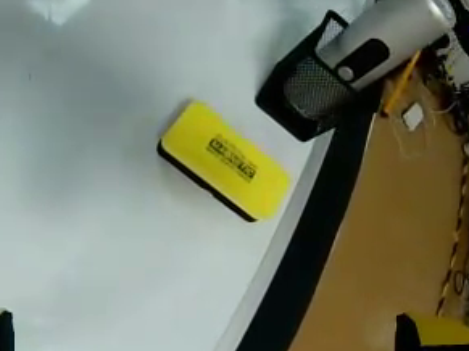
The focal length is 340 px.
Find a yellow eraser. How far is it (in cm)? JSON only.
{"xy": [223, 163], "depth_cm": 27.1}
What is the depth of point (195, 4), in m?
0.339
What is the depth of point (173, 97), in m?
0.299
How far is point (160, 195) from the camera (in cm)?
27.2
